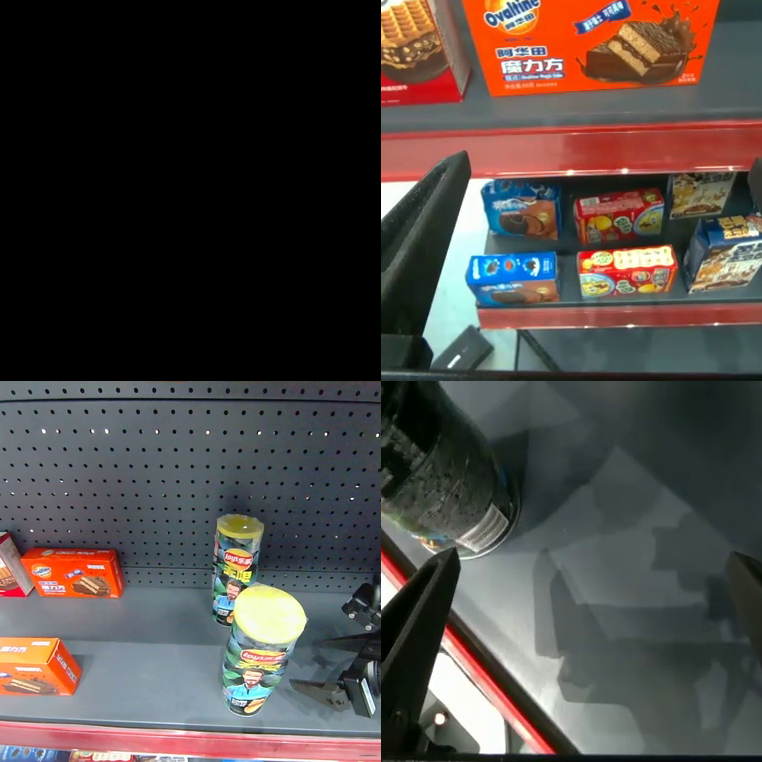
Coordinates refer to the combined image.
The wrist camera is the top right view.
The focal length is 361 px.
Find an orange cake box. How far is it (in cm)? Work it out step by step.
Location: (592, 35)
Edge pixels: (474, 41), (710, 41)
Size in pixels = 710 − 474 = 236 px
True size ≈ 15.8 cm
Depth = focal length × true size ÷ size in pixels = 361 × 15.8 ÷ 236 = 24.2 cm
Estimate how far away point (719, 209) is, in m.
0.60
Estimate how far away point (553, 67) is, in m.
0.26
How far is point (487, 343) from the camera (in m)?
0.93
